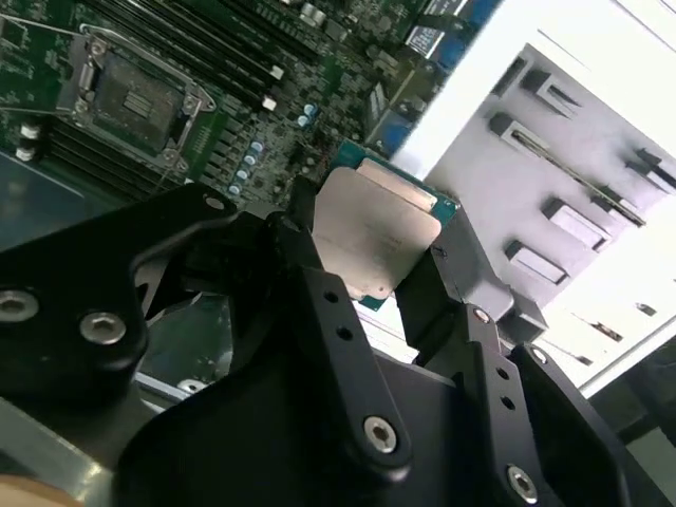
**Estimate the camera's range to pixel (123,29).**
About 0.288 metres.

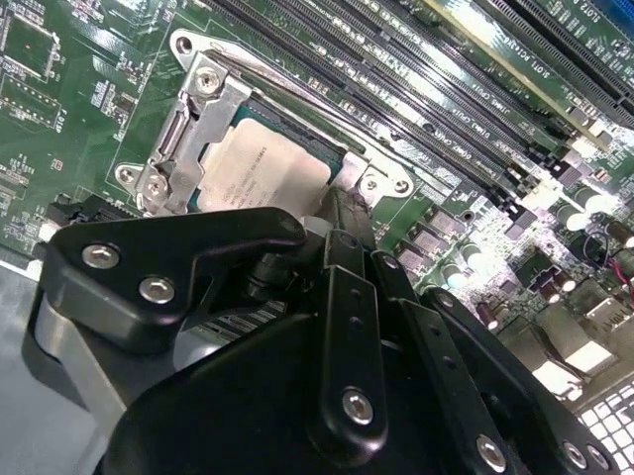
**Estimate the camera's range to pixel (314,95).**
About 0.140 metres.

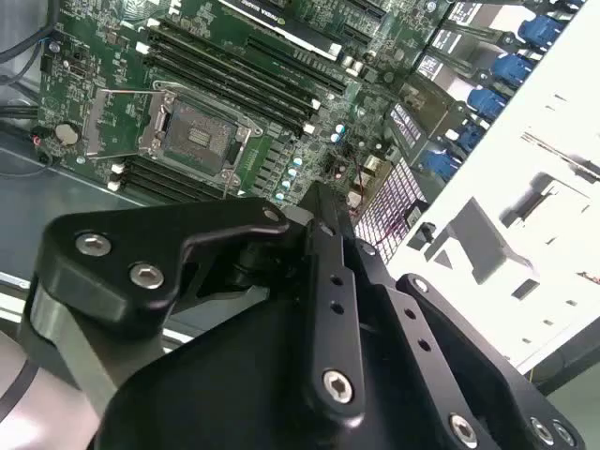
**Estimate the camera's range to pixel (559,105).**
About 0.323 metres.

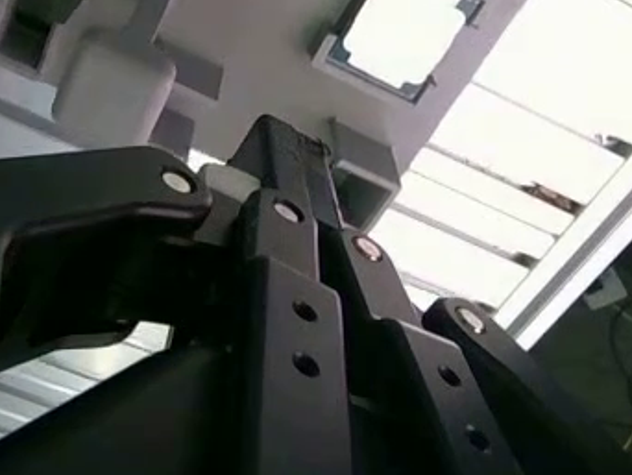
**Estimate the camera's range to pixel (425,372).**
About 0.095 metres.

